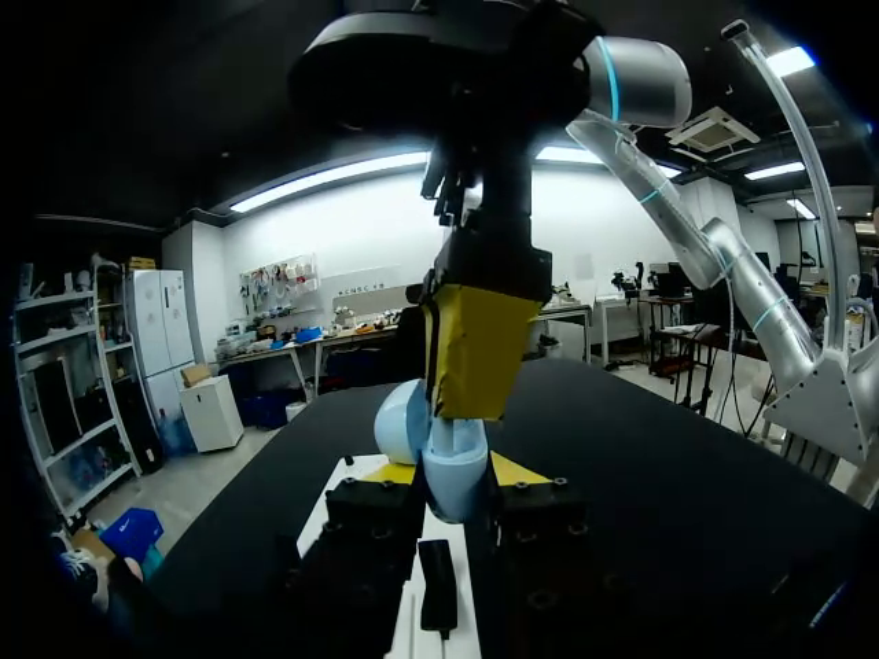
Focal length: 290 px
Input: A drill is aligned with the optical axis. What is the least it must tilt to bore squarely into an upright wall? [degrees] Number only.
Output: 6
